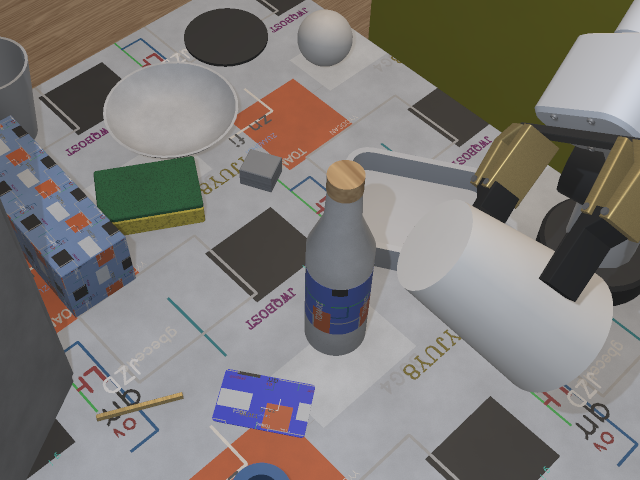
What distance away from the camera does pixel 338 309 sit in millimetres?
789

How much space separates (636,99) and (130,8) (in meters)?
2.053

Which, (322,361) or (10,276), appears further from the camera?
(322,361)

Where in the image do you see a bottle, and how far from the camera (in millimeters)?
[339,265], 740 millimeters

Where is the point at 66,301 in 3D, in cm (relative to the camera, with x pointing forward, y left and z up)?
(86.4, 24.4, -5.9)

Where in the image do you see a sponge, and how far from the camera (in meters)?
(150, 195), 0.928 meters

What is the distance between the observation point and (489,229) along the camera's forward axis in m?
0.496

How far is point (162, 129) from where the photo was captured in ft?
3.347

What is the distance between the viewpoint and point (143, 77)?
41.14 inches

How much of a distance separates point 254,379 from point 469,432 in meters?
0.204

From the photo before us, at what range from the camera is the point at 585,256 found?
48.6cm

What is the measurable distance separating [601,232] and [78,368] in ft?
1.762

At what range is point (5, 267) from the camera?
2.142ft

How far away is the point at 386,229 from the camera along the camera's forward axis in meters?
0.944

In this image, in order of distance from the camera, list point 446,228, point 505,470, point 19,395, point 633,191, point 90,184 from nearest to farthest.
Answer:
point 633,191 → point 446,228 → point 19,395 → point 505,470 → point 90,184

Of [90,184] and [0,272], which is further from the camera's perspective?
[90,184]

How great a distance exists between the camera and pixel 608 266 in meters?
0.880

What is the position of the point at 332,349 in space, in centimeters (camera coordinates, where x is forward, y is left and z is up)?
(84.7, -1.2, -10.4)

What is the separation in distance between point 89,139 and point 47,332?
0.326 metres
